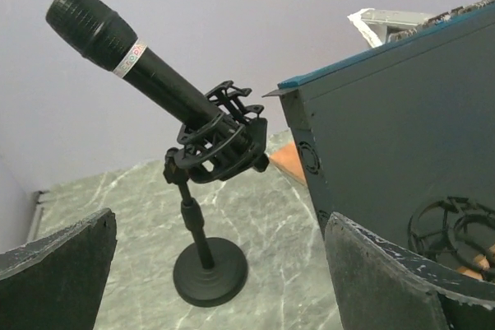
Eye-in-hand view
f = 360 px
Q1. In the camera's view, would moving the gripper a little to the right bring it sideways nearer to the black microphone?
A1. no

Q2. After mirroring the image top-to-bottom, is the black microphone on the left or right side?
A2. left

